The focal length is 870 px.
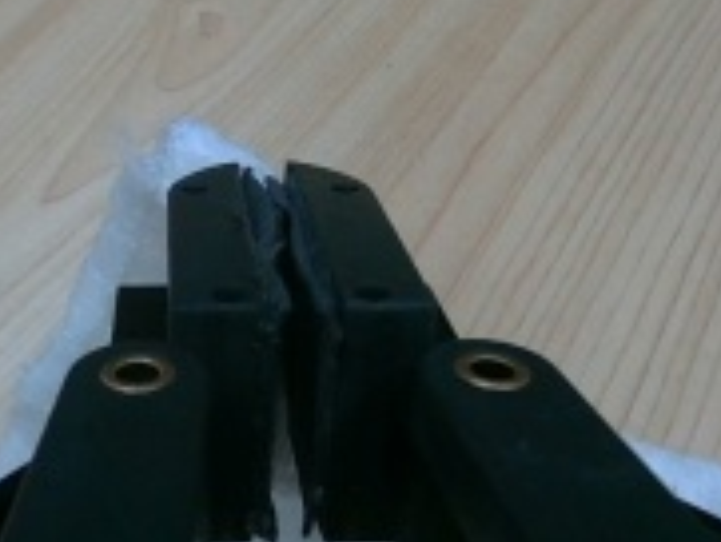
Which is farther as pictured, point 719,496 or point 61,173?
point 61,173

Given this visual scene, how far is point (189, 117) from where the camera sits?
0.191m

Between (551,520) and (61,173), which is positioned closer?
(551,520)

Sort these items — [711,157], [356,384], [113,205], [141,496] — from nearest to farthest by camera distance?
[141,496] < [356,384] < [113,205] < [711,157]

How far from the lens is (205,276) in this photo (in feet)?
0.288

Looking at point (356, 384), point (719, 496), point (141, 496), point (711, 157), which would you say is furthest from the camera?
point (711, 157)

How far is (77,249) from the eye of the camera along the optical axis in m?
0.170

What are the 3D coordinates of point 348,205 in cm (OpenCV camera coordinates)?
(-0.2, -0.8, 10.4)

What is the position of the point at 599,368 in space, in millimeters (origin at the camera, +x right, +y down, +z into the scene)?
(42, 18, 168)

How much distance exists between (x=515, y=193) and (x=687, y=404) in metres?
0.052

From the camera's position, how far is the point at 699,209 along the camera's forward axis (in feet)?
0.626

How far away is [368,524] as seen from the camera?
9.0cm

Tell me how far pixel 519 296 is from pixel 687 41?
3.32 inches

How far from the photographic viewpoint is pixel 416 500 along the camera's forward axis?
0.283 ft

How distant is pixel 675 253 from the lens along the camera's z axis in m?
0.184

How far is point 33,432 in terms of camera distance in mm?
149

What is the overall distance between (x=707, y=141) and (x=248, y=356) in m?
0.147

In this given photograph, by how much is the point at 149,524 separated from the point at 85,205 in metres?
0.130

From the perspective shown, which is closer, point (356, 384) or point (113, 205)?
point (356, 384)

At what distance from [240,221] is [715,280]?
0.115m

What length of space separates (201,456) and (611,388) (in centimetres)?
11.6

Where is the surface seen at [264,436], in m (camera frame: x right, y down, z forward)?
(-0.010, 0.017, 0.087)

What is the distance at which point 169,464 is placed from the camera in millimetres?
62
